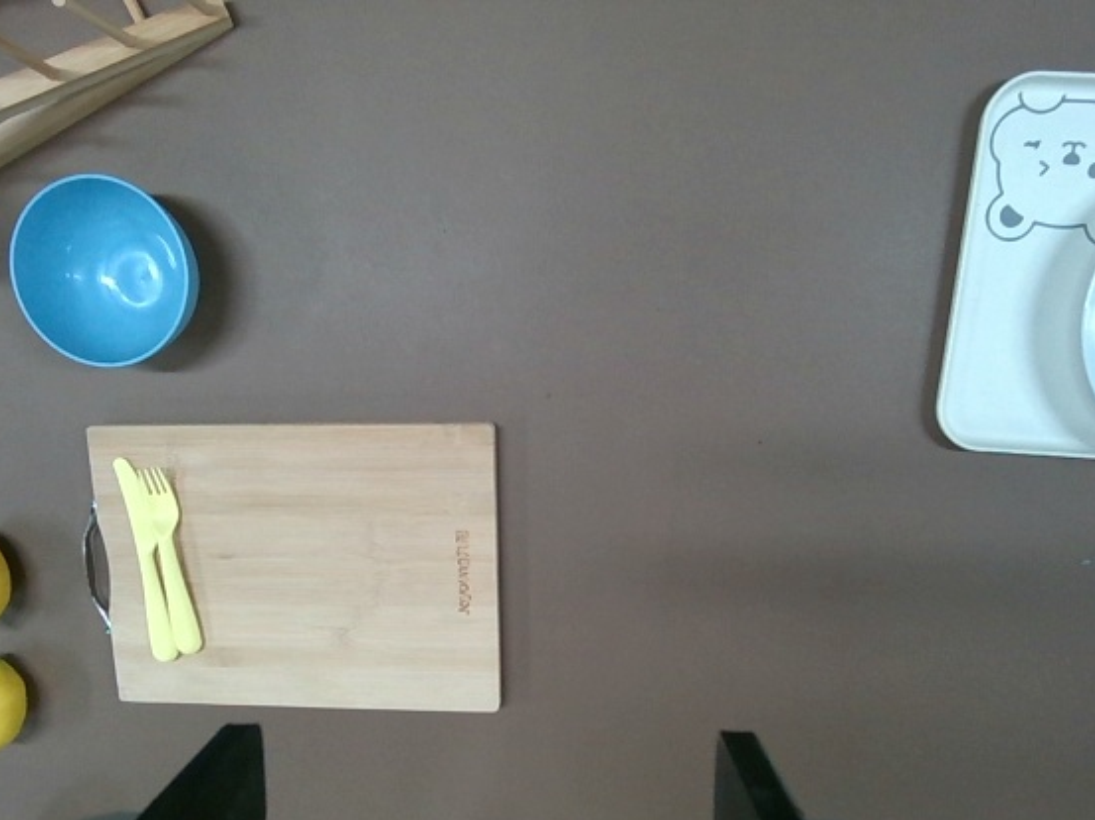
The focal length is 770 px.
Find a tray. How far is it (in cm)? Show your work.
Position in the image: (1028, 300)
Edges: (1049, 455), (1054, 71)
Size in pixels = sqrt((1054 - 1049)^2 + (455 - 71)^2) = 384 px
Physical size ≈ 27.3 cm
Depth = focal length * physical size / size in pixels = 770 * 27.3 / 384 = 54.7 cm
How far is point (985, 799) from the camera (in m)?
0.631
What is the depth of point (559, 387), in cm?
59.4
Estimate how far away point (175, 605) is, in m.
0.628
